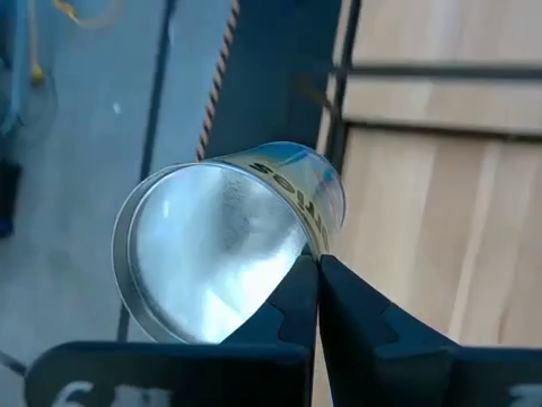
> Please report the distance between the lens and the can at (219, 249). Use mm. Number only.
130
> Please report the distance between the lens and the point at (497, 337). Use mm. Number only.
352
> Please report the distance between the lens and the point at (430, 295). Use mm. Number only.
384
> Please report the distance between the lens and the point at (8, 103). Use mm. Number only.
2429
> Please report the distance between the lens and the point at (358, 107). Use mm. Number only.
389
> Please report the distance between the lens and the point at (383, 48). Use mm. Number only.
379
